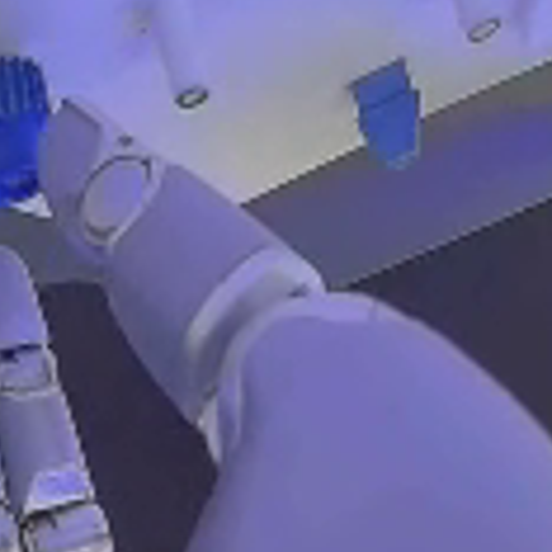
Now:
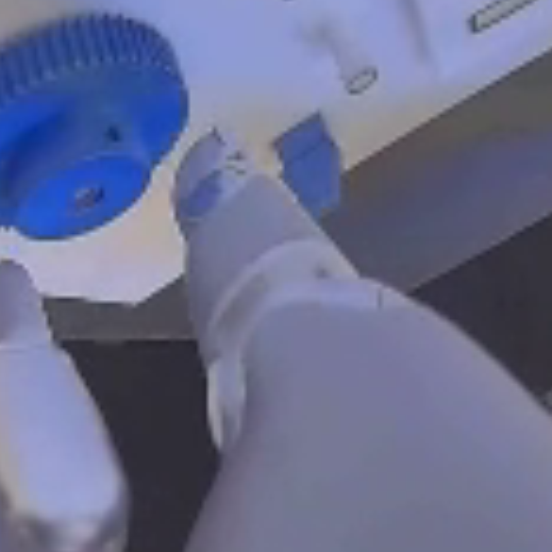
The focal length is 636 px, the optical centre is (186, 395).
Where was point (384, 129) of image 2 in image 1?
[463, 84]
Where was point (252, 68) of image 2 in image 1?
out of view
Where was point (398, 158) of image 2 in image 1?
[445, 121]
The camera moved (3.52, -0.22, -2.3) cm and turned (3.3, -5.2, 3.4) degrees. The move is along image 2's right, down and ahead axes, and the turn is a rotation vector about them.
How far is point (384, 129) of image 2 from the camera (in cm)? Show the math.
In image 1: (463, 84)
Lens distortion: too large to triangulate
Depth by eye ≈ 24.0 cm
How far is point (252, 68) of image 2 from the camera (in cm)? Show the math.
In image 1: out of view, so can't triangulate
Depth by eye ≈ 16.7 cm
